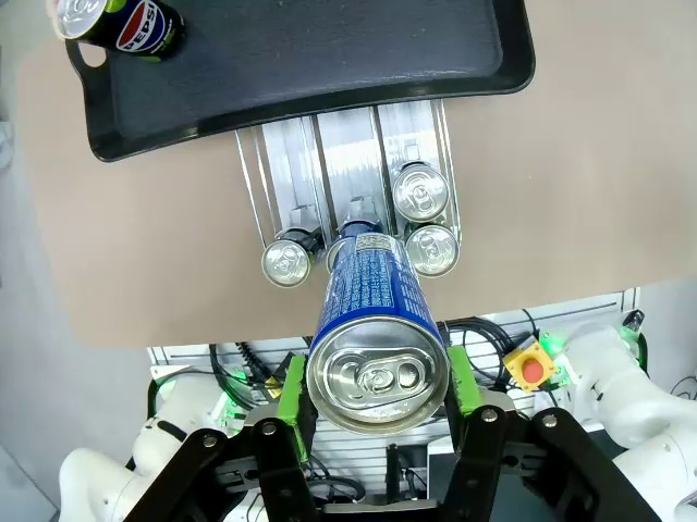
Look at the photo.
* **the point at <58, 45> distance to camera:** 46.9 centimetres.
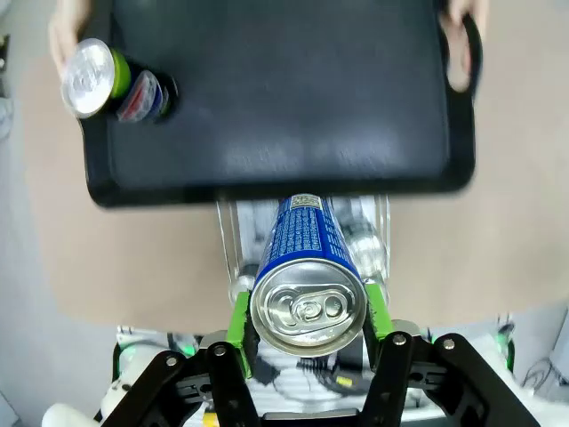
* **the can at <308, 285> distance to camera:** 12.5 centimetres.
